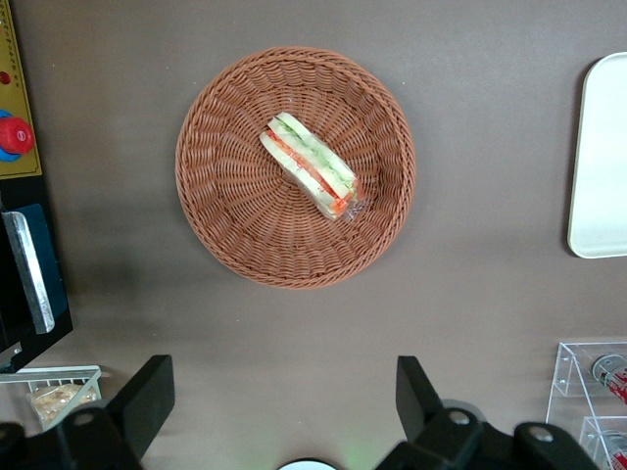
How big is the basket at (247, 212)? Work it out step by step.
Actual size ≈ 29.2 cm
Opposite edges: (295, 47), (295, 288)
Size in pixels = 288 − 47 = 241 px
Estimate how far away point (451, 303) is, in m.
0.571
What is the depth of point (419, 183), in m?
0.520
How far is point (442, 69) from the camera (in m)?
0.477
